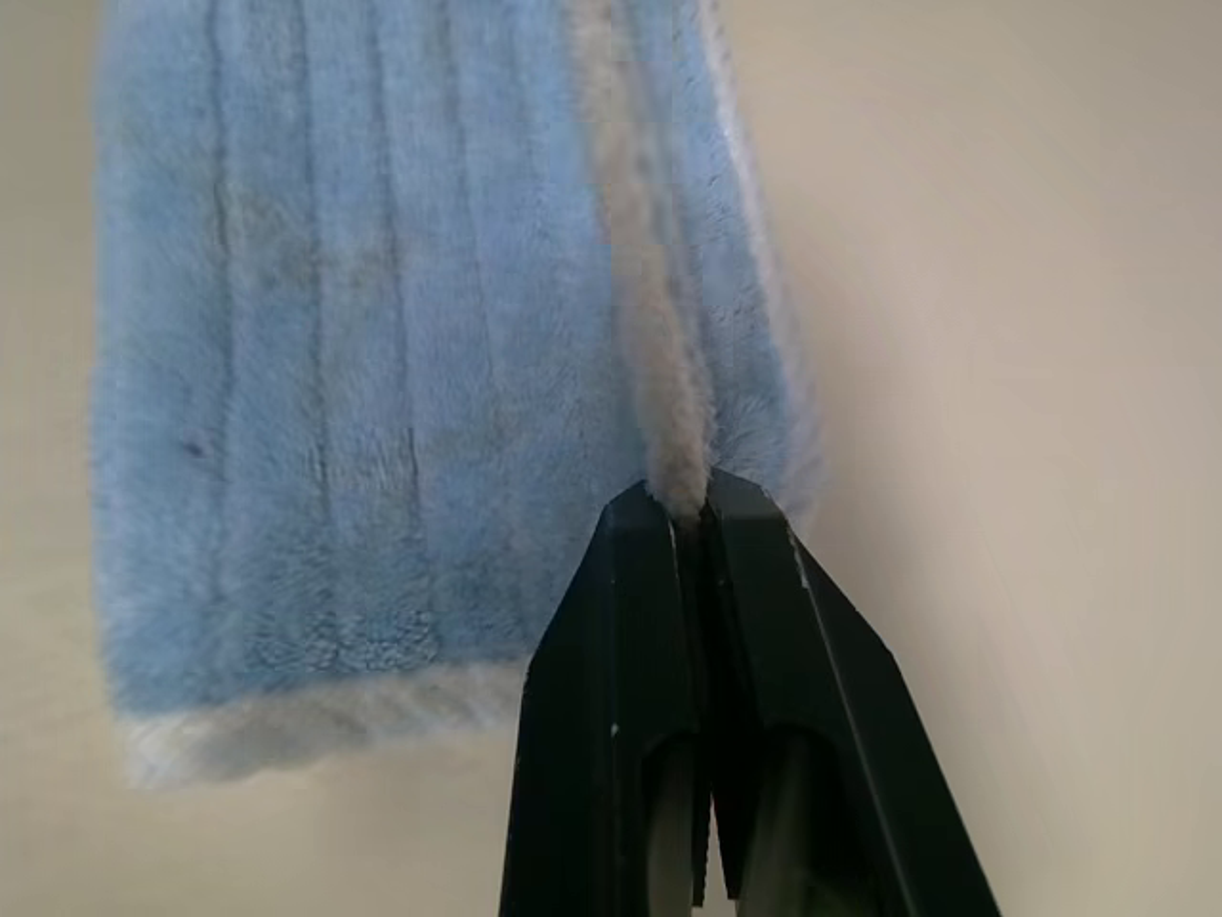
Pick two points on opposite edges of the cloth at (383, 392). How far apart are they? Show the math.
Physical size ≈ 10.5 cm
Edges: (94, 392), (808, 392)
Size in the image = 808 − 94 = 714 px
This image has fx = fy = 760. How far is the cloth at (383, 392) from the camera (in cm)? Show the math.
Depth = focal length × physical size ÷ size in the image = 760 × 10.5 ÷ 714 = 11.2 cm
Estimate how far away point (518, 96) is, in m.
0.125
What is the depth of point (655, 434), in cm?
9.5
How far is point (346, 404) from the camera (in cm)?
10.7
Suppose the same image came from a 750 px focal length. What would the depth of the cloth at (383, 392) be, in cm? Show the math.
Depth = focal length × physical size ÷ size in the image = 750 × 10.5 ÷ 714 = 11.0 cm
